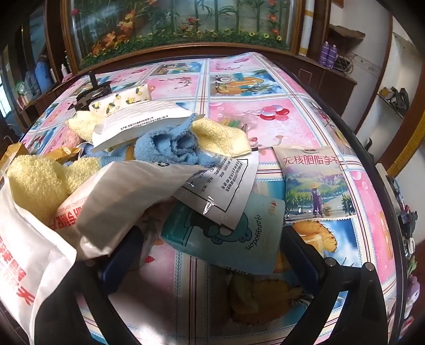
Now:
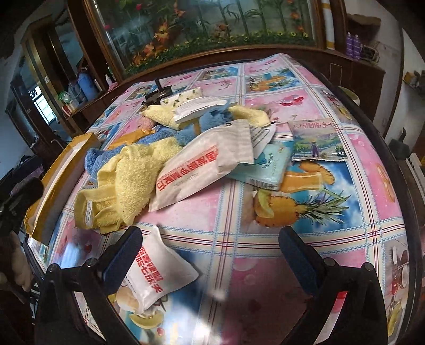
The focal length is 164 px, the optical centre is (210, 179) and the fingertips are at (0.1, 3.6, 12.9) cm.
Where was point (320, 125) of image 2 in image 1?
[322, 161]
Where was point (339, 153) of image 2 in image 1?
[346, 207]
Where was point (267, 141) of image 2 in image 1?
[248, 187]
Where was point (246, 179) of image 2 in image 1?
[218, 264]
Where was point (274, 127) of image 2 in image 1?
[257, 157]
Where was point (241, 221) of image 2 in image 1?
[211, 321]
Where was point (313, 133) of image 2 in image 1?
[314, 174]
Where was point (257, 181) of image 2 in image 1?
[236, 270]
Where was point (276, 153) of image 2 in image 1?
[266, 216]
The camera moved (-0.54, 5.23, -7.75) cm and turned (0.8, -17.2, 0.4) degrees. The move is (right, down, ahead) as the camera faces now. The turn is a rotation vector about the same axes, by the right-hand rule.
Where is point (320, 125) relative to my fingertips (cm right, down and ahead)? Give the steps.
In image 1: (322, 161)
Lens distortion: noticeable, but triangulation still works here
Without the rotation = (322, 161) rotated by (-0.8, 17.2, -0.4) degrees = (416, 157)
Disparity in x = 416 - 320 = 96 px
Pixels from centre = 416 - 210 = 206 px
Depth = (focal length * move right - pixels from centre * move ahead) / disparity = (164 * (-0.54) - 206 * (-7.75)) / 96 = (-88.56 - (-1596.5)) / 96 = 1507.94 / 96 = 15.7 cm
Right of the camera ≈ 13.3 cm
Down from the camera ≈ -6.5 cm
From the fingertips = (right, down, depth) - fingertips = (13.3, -6.5, 15.7) - (0.1, 3.6, 12.9) = (13.2, -10.1, 2.8) cm
Between the fingers? no
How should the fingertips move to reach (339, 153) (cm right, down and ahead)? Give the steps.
In image 1: (346, 207)
Lens distortion: too large to triangulate
Estimated depth ≈ 14.0 cm
Right of the camera ≈ 14.4 cm
Down from the camera ≈ -2.9 cm
From the fingertips = (right, down, depth) - fingertips = (14.4, -2.9, 14.0) - (0.1, 3.6, 12.9) = (14.3, -6.5, 1.1) cm
Between the fingers? no
